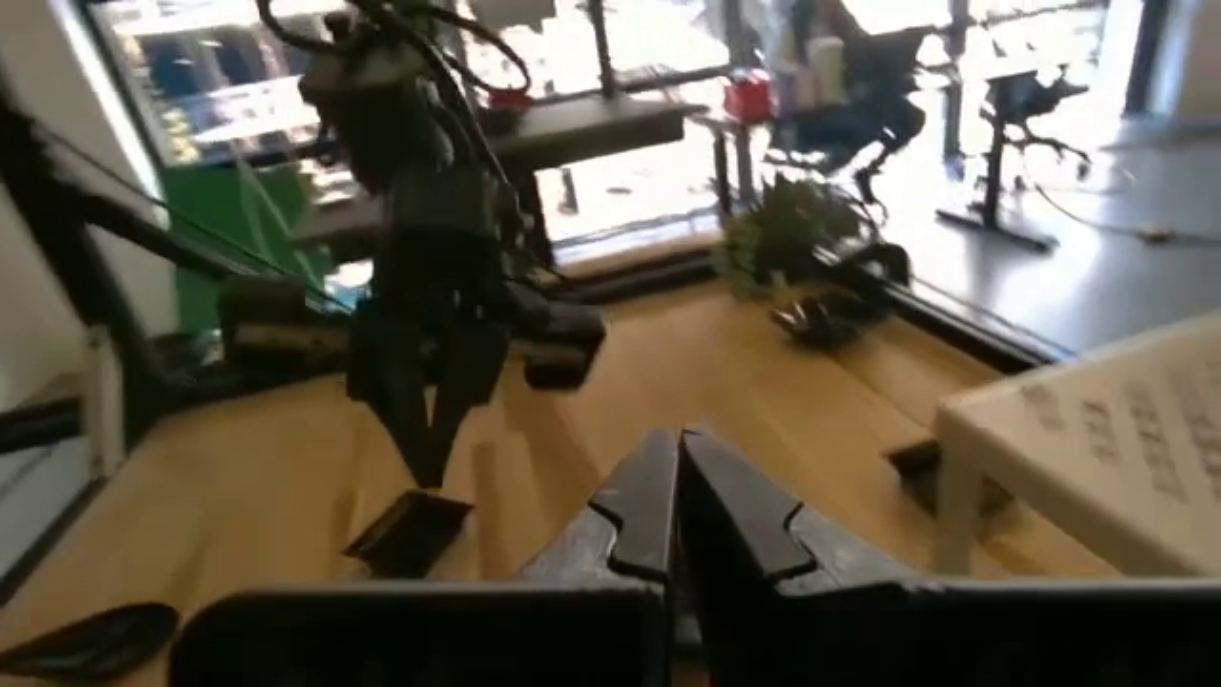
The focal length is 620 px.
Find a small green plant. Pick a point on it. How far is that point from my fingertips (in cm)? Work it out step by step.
Where the fingertips would meet: pixel (681, 449), depth: about 10.9 cm
Small green plant: pixel (804, 218), depth: about 65.6 cm
Forward = object depth - fingertip depth = 65.6 - 10.9 = 54.7 cm
Right of the fingertips: about 18.4 cm
Down from the fingertips: about -15.3 cm
Total distance = sqrt(forward^2 + right^2 + down^2) = sqrt(54.7^2 + 18.4^2 + (-15.3)^2) = 59.7 cm
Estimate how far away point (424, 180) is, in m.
0.299
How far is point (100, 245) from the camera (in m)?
0.577
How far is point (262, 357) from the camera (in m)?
0.299
